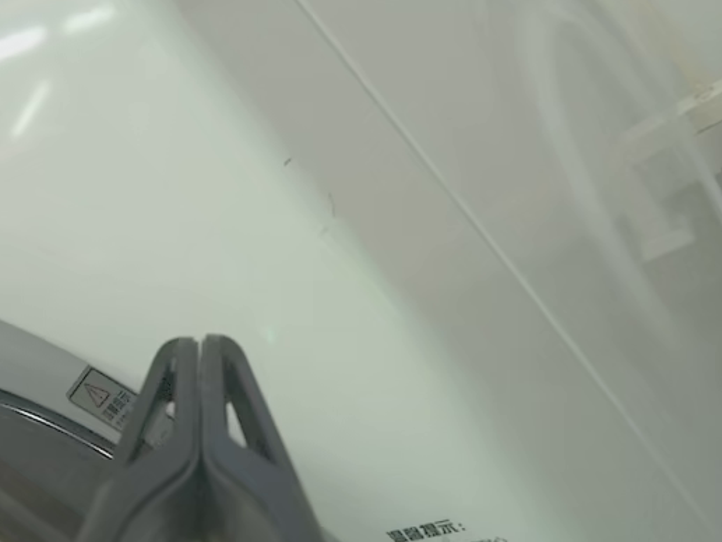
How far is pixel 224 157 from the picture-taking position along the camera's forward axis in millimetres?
148

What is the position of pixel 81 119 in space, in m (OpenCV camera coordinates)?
(-0.066, -0.036, 0.155)

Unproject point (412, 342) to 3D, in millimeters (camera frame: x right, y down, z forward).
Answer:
(10, 15, 157)

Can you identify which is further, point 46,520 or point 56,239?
point 56,239

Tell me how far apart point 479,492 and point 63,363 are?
0.385 ft

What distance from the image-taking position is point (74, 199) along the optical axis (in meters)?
0.17

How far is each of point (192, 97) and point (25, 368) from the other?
11.1cm

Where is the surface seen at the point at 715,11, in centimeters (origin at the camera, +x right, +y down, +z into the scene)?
(39.4, -29.5, 88.8)

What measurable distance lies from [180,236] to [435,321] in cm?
6.0

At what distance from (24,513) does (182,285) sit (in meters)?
0.07

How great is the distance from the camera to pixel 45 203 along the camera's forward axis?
0.17 m

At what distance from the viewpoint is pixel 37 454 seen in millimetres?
164

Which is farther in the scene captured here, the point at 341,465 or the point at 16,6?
the point at 341,465

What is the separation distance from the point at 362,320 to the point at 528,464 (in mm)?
50

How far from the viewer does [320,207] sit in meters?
0.15

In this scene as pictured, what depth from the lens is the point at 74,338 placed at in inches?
7.39

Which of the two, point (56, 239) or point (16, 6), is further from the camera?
point (56, 239)

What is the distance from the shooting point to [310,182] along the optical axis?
0.485 feet

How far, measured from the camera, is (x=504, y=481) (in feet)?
0.54

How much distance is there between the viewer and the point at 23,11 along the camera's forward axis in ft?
0.48

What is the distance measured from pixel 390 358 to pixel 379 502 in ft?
0.14
